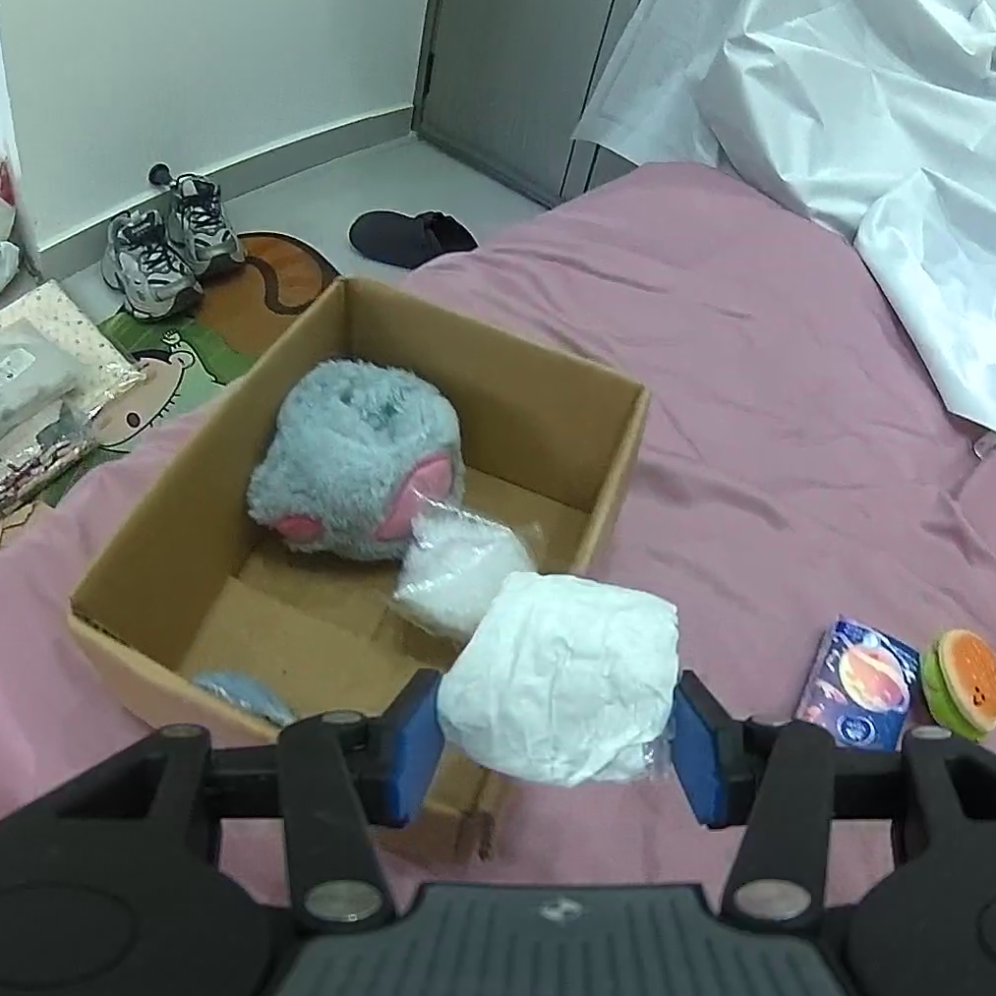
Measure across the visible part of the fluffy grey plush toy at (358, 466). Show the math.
True size ≈ 8.7 cm
Edge pixels: (345, 557), (373, 365)
Size in the image = √((373 - 345)² + (557 - 365)²) = 194 px
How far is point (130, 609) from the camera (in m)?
0.237
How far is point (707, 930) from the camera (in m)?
0.055
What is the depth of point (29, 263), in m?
1.006
